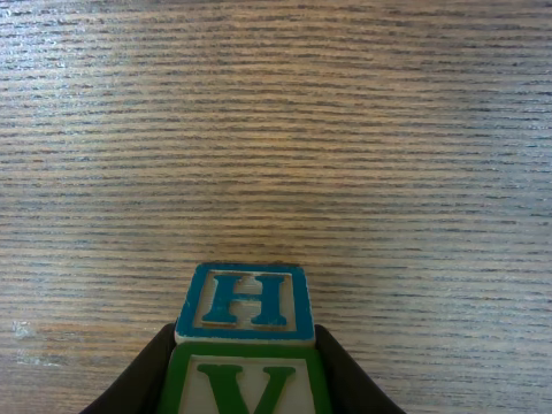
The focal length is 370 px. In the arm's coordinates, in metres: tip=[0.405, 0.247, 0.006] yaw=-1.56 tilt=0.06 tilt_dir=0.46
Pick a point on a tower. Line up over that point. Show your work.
Tower: at (245, 315)
Going straight down, the gripper lands at: (247, 303)
Gap right in the picture ≈ 0.001 m
Gap up in the picture ≈ 0.014 m, after correcting for the viewing angle (in raw pixels, the point is below the landing spot)
Picture right, in the arm's axes = (cos(yaw), sin(yaw)) = (cos(-1.56), sin(-1.56)) = (0.011, -1.000)
Picture up, in the arm's axes = (-sin(yaw), cos(yaw)) = (1.000, 0.011)
Move = gap right × picture right + gap up × picture up = 0.001 × (0.011, -1.000) + 0.014 × (1.000, 0.011) = (0.014, -0.001) m
Goal = tip + move = (0.405, 0.247) + (0.014, -0.001) = (0.419, 0.246) m
Length of the move = √(0.014² + (-0.001)²) = 0.014 m
Lined up already (within 0.02 m)? 0.014 < 0.02, so yes
